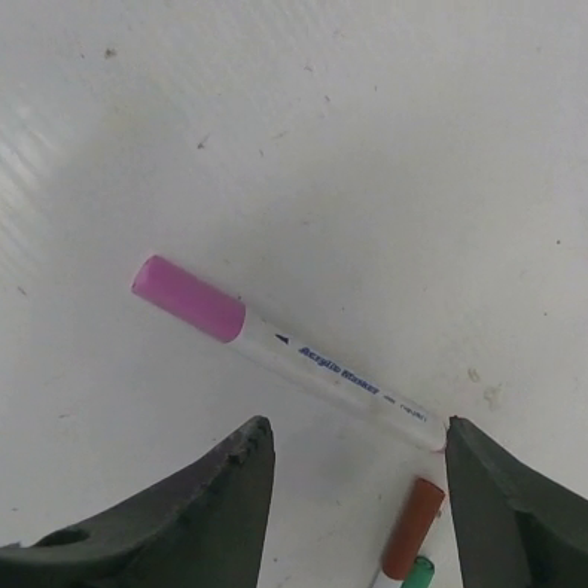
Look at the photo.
- the pink cap at (x=163, y=283) est. width: 1.2 centimetres
- the pink cap at (x=163, y=283) distance from lens: 15.8 centimetres
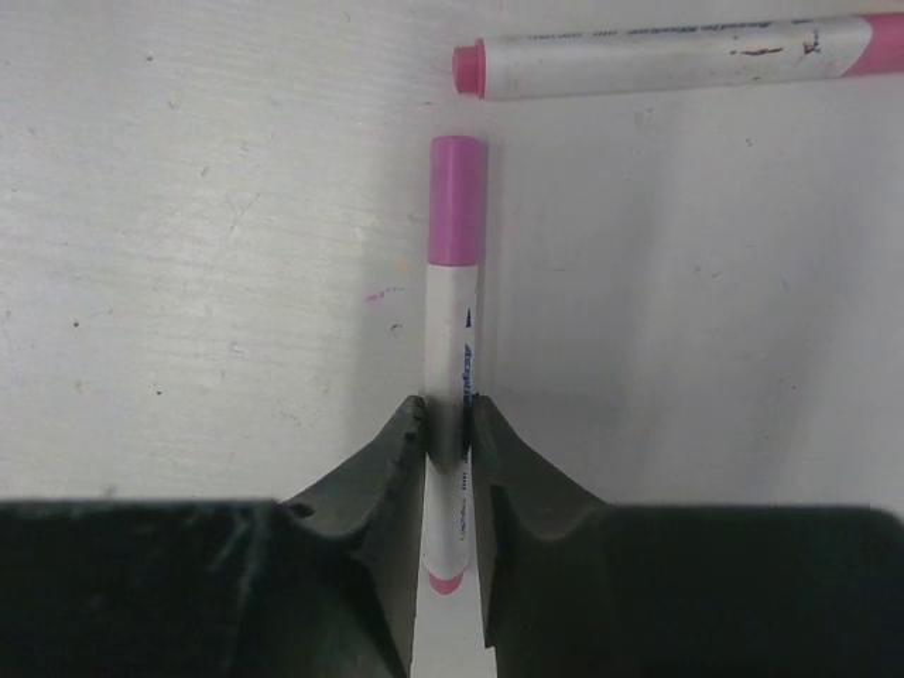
- the magenta cap at (x=456, y=156) est. width: 1.4 centimetres
- the pink cap at (x=469, y=60) distance from lens: 12.3 centimetres
